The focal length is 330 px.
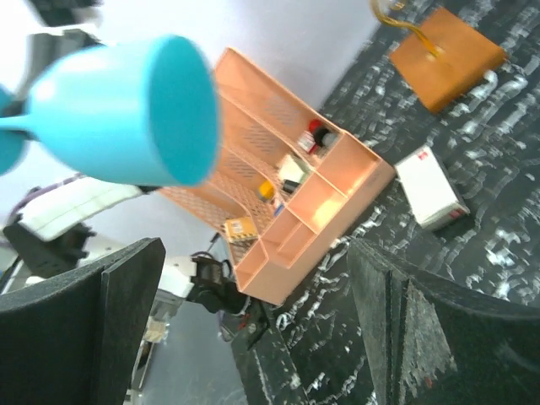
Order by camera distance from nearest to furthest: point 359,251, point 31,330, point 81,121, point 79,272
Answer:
point 31,330 < point 79,272 < point 359,251 < point 81,121

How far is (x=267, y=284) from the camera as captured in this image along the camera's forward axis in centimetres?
58.4

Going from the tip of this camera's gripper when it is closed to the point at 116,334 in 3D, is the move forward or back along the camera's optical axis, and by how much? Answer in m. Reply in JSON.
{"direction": "back", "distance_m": 0.048}

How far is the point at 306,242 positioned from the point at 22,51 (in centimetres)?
67.6

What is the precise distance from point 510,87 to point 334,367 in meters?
0.457

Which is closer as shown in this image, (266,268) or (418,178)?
(418,178)

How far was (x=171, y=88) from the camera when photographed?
0.166 meters

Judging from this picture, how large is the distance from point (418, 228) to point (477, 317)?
437 mm

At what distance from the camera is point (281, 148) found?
0.795 meters

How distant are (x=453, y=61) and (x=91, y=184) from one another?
22.66 inches

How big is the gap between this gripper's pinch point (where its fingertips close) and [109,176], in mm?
83

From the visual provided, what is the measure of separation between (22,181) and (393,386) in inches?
36.11

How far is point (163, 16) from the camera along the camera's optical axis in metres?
0.689

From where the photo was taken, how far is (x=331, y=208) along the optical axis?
23.24 inches

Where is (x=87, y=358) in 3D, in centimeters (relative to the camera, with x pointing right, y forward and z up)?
(-4.8, 8.5, -4.0)

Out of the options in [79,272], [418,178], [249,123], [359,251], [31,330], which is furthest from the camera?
[249,123]

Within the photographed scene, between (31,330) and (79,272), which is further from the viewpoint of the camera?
(79,272)

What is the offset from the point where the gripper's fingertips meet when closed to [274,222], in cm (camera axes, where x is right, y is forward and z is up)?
(1.5, 44.5, -1.3)

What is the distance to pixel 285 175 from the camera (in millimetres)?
706

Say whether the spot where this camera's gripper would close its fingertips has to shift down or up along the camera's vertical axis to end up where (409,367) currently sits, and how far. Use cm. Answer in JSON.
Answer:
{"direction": "down", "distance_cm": 2.5}

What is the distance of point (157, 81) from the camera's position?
153mm

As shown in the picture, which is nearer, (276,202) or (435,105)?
(435,105)

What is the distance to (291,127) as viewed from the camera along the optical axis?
30.70 inches

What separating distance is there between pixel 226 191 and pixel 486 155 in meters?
0.467

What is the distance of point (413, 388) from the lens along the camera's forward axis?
8.4cm

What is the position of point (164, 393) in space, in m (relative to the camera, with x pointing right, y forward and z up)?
(-0.260, 0.809, -0.462)

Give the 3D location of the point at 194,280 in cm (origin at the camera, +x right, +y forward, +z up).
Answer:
(-14.0, 61.0, -13.8)
